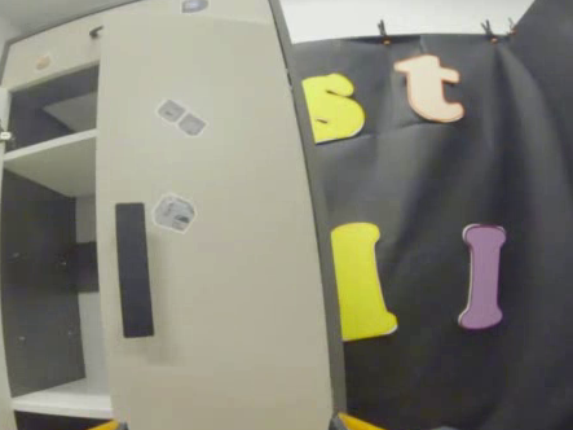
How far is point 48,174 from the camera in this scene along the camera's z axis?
67.7 cm

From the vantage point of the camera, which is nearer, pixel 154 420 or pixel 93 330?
pixel 154 420

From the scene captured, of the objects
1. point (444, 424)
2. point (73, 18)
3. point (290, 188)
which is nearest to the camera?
point (290, 188)

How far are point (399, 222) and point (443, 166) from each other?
8.88 inches

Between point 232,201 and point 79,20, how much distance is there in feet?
1.774

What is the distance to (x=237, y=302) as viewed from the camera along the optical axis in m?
0.461

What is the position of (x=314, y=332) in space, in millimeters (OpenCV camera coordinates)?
(36, 154, 467)

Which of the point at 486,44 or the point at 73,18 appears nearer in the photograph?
the point at 73,18

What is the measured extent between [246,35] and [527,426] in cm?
127.0

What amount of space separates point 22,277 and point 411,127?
41.19 inches

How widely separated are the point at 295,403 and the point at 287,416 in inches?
0.79

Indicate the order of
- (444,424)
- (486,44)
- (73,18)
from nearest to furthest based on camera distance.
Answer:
(73,18) < (444,424) < (486,44)

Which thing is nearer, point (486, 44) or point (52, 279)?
point (52, 279)

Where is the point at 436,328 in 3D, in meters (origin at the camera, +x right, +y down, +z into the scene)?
(0.393, 0.311, 0.976)

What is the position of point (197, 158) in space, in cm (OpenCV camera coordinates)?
(-10.7, -8.0, 49.7)

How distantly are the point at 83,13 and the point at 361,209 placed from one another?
0.822m

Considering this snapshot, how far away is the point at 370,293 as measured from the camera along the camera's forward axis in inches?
39.15

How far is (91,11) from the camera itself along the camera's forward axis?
64.8cm

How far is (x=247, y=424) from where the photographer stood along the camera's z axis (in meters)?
0.420

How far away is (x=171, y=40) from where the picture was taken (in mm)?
533

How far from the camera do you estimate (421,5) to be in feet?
4.600

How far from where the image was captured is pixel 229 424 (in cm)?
41.6

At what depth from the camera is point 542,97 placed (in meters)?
1.106
